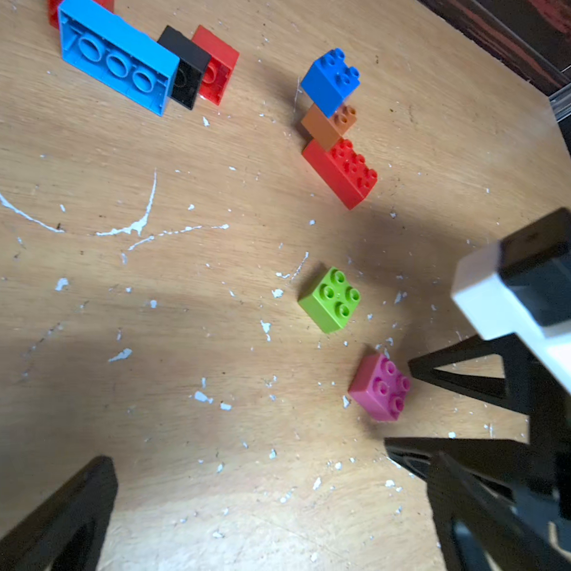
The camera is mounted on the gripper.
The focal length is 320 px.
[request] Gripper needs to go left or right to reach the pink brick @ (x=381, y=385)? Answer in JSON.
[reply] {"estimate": "right"}
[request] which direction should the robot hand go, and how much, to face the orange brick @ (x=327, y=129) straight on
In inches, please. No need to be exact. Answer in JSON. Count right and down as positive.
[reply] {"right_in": 2, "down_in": -3}
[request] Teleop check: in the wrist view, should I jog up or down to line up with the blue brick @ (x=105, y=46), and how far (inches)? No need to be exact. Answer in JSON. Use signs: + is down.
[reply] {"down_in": -5}
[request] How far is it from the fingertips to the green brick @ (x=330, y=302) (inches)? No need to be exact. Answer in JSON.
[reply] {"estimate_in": 6}
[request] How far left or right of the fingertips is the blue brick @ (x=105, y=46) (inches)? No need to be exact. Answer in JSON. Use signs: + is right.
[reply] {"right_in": -4}
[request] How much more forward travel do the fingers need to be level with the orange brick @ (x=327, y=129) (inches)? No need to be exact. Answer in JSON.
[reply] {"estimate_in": 8}
